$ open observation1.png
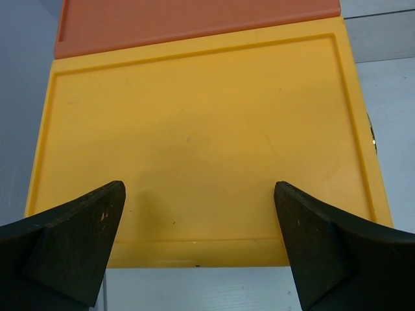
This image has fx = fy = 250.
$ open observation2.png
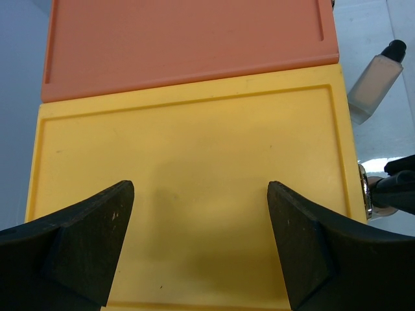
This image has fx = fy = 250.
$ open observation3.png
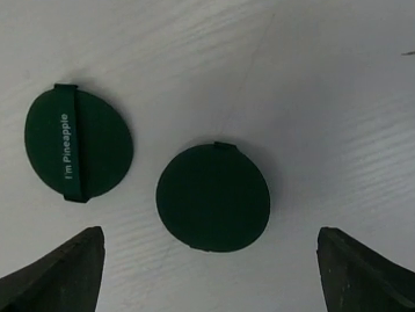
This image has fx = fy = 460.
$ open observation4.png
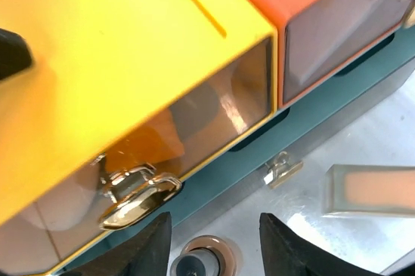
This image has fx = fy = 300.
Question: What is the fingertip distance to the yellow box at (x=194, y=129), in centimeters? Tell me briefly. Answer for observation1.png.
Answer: approx 4.4 cm

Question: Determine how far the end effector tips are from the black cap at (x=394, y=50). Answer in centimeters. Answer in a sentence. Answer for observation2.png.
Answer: It measures 28.1 cm.

